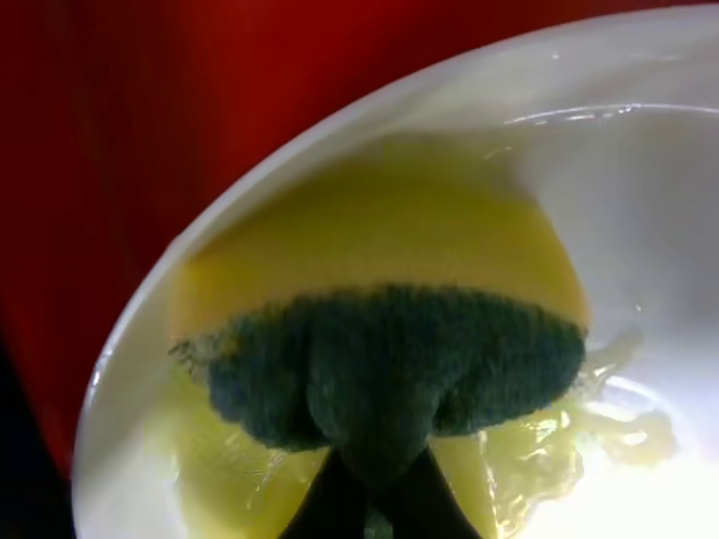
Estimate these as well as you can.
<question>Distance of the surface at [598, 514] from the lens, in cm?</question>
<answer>From the viewpoint of this photo, the surface at [598, 514] is 10.8 centimeters away.</answer>
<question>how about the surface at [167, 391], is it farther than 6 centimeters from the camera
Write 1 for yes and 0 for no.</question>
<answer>1</answer>
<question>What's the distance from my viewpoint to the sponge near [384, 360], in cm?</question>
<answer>The depth of the sponge near [384, 360] is 7.2 centimeters.</answer>
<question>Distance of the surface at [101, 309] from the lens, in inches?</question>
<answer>The surface at [101, 309] sits 3.3 inches from the camera.</answer>
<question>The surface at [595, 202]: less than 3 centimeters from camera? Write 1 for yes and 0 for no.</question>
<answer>0</answer>
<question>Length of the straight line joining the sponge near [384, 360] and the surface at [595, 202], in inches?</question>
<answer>Between the sponge near [384, 360] and the surface at [595, 202], the distance is 1.7 inches.</answer>
